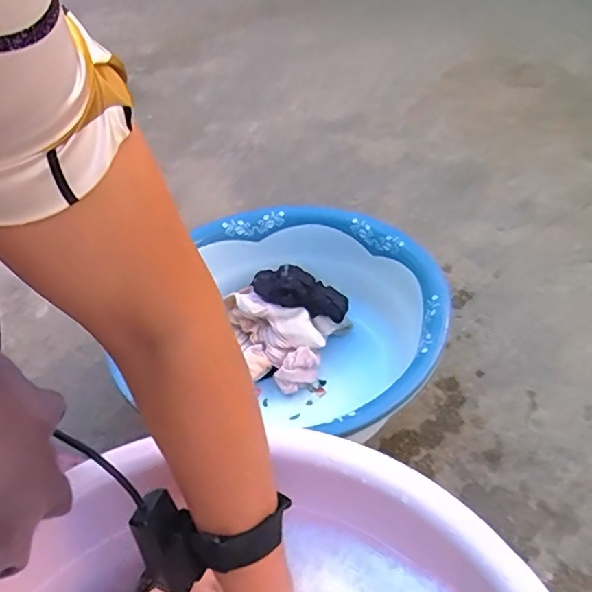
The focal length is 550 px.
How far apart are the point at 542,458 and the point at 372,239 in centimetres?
32.6

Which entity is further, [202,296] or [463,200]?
[463,200]

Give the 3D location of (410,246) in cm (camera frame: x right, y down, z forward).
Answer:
(14.1, -6.1, 67.2)

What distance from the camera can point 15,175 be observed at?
8.27 inches

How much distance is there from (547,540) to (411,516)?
23.1 centimetres

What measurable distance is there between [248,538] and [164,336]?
0.491 feet

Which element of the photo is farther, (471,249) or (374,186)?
(374,186)

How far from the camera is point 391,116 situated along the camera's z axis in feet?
4.322

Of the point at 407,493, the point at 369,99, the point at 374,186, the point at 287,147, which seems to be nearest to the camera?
the point at 407,493

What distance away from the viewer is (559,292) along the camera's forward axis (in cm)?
79.0

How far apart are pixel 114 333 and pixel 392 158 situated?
90.1 cm

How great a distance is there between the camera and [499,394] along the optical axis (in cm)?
66.5

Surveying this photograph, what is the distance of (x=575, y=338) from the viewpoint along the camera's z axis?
2.350 ft

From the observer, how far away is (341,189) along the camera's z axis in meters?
1.076

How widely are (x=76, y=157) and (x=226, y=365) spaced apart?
0.482 ft

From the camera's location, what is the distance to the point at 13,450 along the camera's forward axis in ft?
0.809

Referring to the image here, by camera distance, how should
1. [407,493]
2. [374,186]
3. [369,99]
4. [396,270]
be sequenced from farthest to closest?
[369,99] > [374,186] > [396,270] > [407,493]

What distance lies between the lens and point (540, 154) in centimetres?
105.0

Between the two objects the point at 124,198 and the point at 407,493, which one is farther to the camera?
the point at 407,493

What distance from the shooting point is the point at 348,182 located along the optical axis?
3.557 ft

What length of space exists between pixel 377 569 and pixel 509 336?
425 mm

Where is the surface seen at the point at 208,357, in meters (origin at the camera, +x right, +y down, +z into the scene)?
(-0.050, 0.034, 0.310)

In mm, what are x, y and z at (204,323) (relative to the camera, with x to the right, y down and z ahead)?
(-50, 15, 301)
